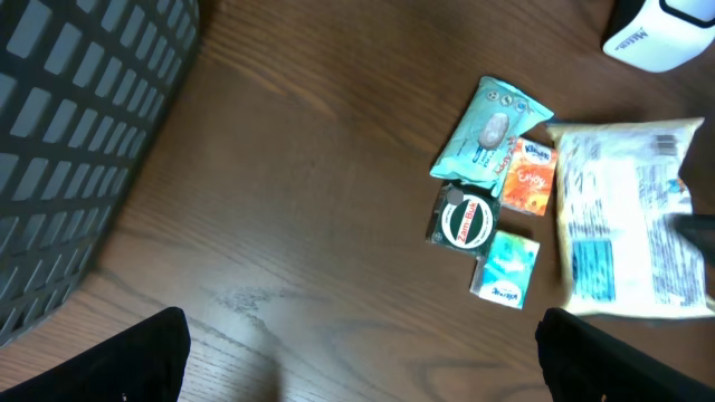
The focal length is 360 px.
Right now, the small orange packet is 34cm from the gripper tips.
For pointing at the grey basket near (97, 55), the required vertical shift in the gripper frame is up.
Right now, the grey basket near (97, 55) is 22cm from the gripper tips.
